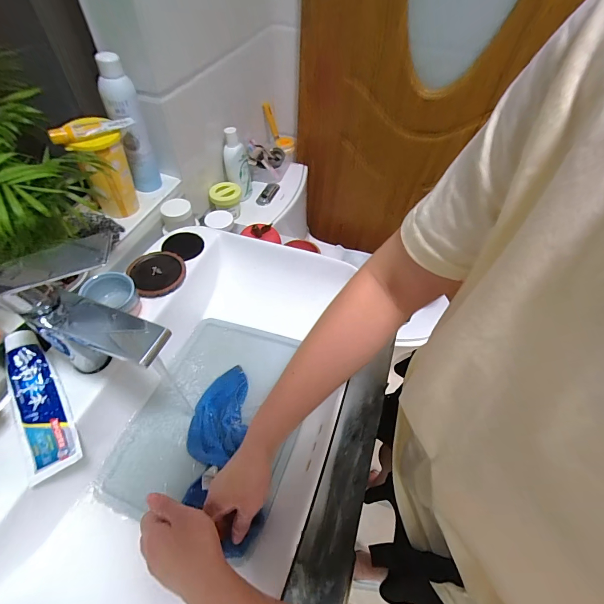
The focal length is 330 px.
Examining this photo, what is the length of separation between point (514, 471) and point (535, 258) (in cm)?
14.1

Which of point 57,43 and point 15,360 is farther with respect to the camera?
point 57,43

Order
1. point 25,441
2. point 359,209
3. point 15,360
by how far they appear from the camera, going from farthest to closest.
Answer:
point 359,209 > point 15,360 > point 25,441

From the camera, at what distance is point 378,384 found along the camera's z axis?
0.512 meters

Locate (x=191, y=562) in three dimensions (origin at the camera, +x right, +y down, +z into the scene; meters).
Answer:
(-0.096, 0.226, 0.287)

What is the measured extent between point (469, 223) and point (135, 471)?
1.647 feet

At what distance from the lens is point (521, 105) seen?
0.193 m

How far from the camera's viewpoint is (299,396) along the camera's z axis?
1.125 ft

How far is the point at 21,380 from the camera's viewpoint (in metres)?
0.413

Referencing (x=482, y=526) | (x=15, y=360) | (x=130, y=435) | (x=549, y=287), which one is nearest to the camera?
(x=549, y=287)

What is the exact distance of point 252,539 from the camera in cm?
38.6

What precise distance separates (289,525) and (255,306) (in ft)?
1.215

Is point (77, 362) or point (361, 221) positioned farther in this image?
point (361, 221)

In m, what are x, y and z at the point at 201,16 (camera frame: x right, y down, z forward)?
(-0.246, -0.699, 0.809)

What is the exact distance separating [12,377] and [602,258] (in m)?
0.578

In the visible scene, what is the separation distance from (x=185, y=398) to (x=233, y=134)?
66.4 centimetres

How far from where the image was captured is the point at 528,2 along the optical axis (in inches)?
29.51

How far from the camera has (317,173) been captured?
1190 millimetres

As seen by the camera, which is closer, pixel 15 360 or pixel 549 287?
pixel 549 287

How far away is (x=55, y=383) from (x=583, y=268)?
0.545 m

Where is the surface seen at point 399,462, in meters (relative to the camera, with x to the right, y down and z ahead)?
(0.122, 0.201, 0.414)

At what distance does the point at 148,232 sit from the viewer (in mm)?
671

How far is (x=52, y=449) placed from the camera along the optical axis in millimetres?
384
